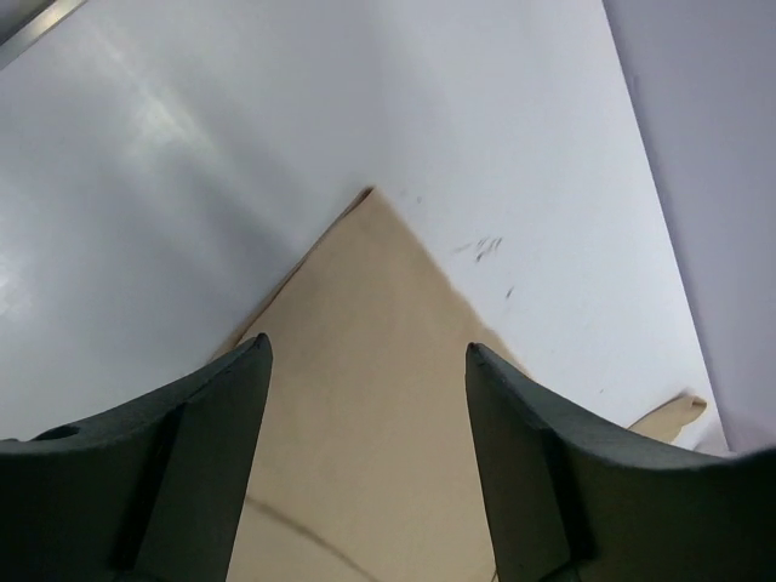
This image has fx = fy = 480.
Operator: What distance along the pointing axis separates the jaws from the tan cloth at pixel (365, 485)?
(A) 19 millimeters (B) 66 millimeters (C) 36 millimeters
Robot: C
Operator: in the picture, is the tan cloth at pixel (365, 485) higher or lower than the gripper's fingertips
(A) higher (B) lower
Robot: B
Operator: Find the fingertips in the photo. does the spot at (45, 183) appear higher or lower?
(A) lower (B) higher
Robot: B
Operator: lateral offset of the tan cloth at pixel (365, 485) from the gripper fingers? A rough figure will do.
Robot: left: 10 millimeters
